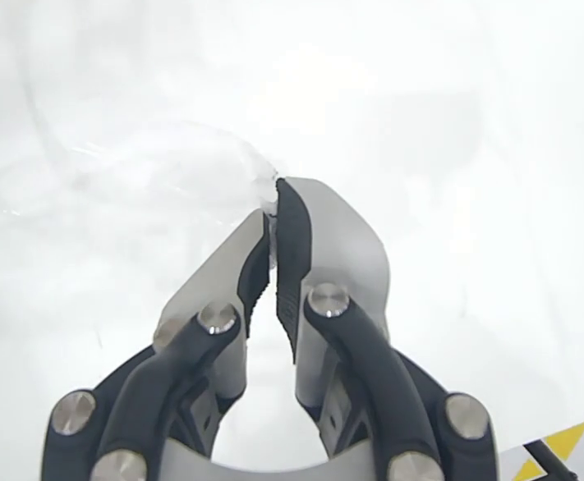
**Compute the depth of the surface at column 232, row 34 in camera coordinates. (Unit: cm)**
~17.2cm

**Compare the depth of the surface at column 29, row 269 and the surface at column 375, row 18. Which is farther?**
The surface at column 29, row 269

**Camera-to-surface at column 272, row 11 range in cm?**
~16.9cm

